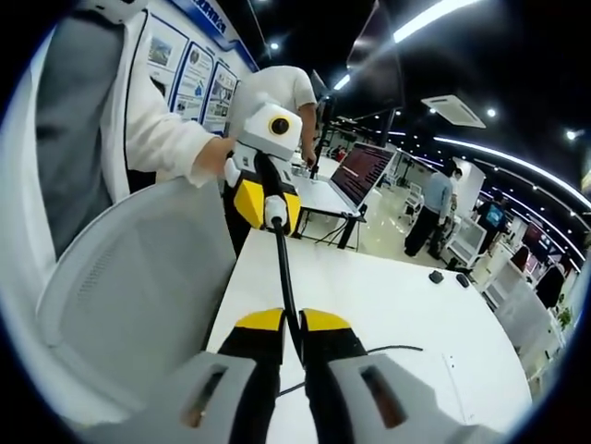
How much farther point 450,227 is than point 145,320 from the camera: 2.505 metres.
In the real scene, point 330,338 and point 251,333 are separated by 0.036 metres, point to point.
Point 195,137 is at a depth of 0.273 metres.
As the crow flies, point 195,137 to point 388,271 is 0.710 metres.
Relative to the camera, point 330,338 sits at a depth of 0.078 metres.
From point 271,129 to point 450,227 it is 3.751 metres.
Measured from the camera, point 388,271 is 0.645 metres away.
